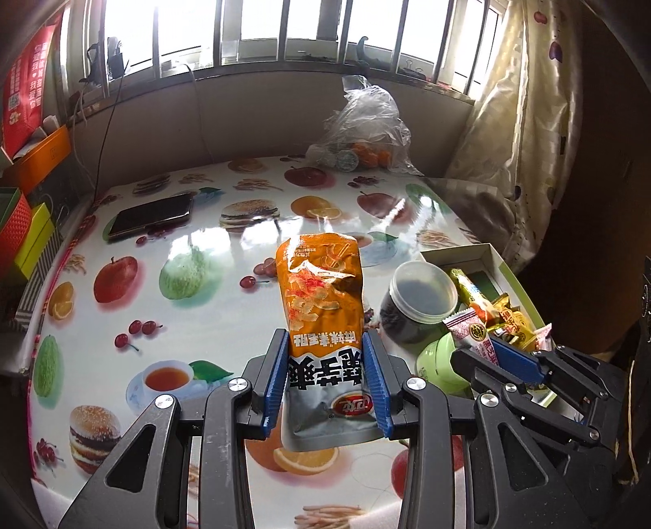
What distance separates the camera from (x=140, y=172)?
43.8 centimetres

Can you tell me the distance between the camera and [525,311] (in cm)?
26.7

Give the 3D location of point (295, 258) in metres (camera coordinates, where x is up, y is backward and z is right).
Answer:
(0.009, -0.146, -0.016)

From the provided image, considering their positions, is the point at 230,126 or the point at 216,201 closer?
the point at 216,201

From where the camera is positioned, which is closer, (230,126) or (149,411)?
(149,411)

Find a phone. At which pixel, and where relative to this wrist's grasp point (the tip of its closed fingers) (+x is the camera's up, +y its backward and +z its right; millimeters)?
[153,214], offset (134, -211, -285)

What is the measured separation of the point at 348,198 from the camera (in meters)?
0.422

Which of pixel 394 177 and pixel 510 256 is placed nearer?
pixel 394 177

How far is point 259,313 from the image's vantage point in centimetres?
26.0

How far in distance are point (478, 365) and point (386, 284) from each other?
7.42 inches

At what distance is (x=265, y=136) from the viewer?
1.665ft

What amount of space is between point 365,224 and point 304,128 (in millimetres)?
322

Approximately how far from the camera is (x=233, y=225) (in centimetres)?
34.8

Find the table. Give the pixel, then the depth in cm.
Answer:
(212, 252), 31.0 cm

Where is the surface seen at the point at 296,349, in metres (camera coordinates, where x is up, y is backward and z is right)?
(-0.036, -0.114, -0.013)

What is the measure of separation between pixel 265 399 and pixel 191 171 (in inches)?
21.13

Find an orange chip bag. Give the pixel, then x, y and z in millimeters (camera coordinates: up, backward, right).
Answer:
(320, 293), at (-10, -129, -2)

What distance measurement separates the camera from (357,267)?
0.146 meters

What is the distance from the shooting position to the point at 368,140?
1.432 ft

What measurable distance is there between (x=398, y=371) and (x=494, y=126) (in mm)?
816

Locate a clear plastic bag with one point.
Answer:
(366, 130)
